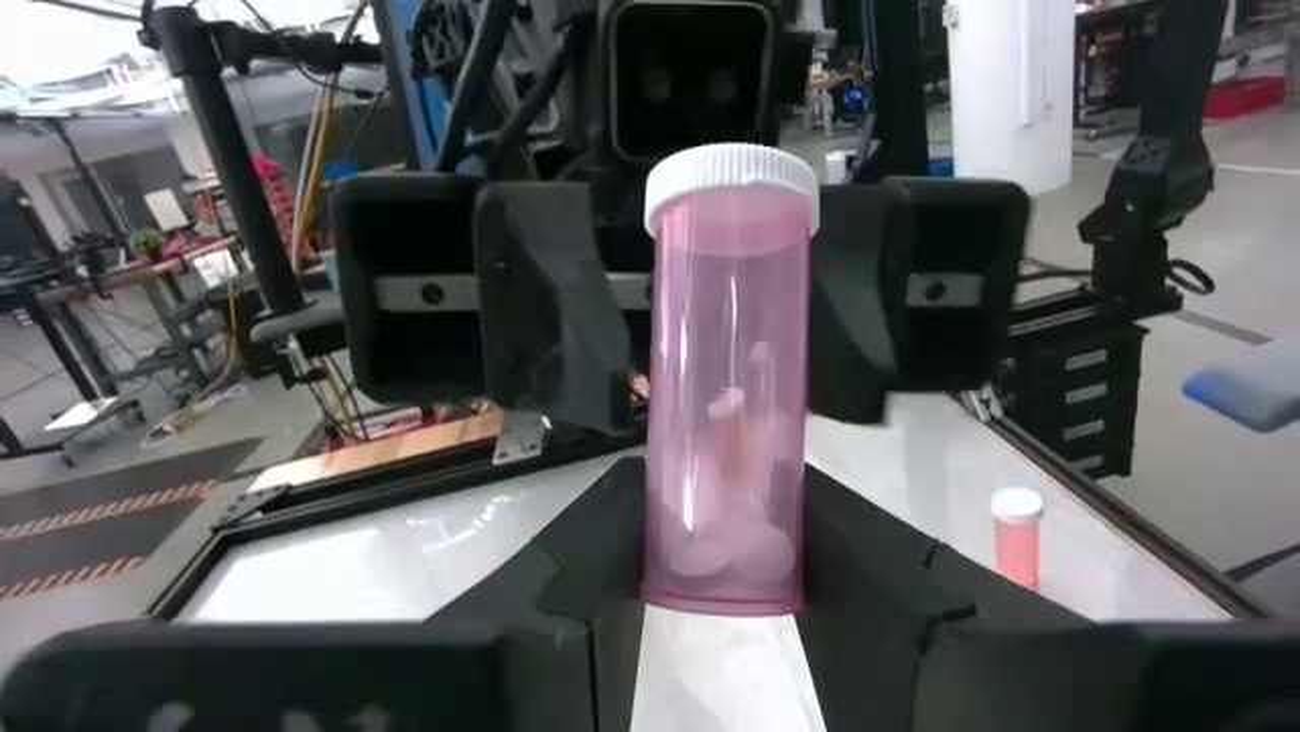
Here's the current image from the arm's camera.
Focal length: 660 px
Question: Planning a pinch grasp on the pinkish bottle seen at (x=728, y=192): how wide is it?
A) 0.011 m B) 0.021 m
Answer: B)

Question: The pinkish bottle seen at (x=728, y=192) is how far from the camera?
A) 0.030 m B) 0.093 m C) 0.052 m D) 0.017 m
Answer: B)

